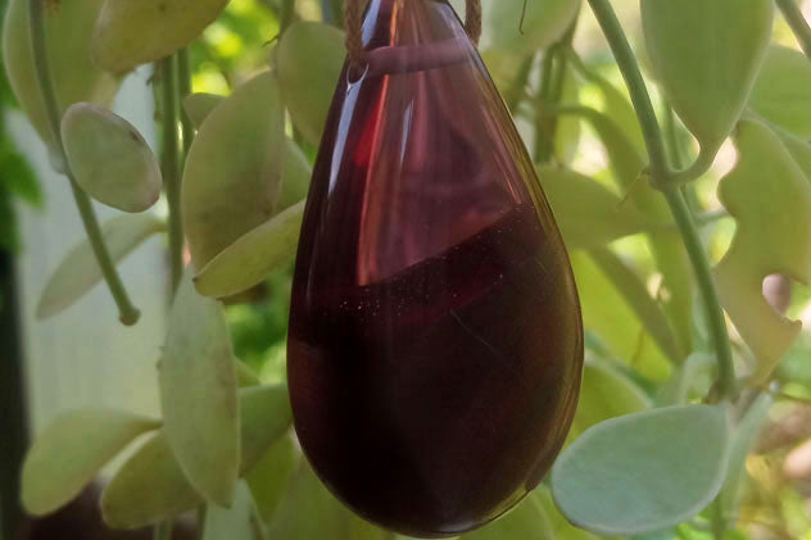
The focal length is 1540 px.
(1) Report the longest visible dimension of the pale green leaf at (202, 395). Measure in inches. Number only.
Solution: 0.9
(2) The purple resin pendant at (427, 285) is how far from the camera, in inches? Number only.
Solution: 5.0
